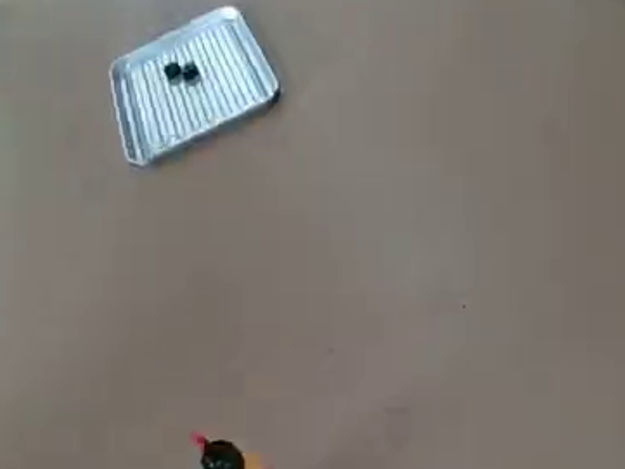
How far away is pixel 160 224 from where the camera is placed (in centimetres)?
70.8

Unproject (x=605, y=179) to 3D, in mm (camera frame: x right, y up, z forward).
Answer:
(244, 46, 563)

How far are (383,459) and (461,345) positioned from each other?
0.105 metres

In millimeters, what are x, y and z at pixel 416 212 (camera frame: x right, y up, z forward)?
(93, 20, 606)

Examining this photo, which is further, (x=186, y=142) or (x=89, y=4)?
(x=89, y=4)

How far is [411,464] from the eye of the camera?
456 millimetres

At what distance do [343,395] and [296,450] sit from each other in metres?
0.054

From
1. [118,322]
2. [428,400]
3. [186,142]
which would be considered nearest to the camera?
[428,400]

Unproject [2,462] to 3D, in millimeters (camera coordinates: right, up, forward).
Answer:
(-269, -199, 568)

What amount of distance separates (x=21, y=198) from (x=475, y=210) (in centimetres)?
55.6

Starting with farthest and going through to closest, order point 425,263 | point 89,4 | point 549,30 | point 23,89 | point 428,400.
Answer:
1. point 89,4
2. point 23,89
3. point 549,30
4. point 425,263
5. point 428,400

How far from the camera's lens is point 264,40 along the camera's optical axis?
0.882 meters

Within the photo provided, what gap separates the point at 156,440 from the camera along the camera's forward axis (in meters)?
0.533

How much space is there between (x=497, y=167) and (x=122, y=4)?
75.0 centimetres

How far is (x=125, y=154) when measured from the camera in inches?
31.96

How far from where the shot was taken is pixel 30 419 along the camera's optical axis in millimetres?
590

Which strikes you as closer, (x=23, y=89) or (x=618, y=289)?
(x=618, y=289)

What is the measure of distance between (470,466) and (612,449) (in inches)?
3.53

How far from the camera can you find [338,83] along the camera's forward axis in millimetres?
768

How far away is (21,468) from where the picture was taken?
1.828 ft

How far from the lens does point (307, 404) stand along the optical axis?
0.513 metres

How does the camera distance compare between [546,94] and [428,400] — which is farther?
[546,94]

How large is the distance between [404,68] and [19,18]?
2.630ft
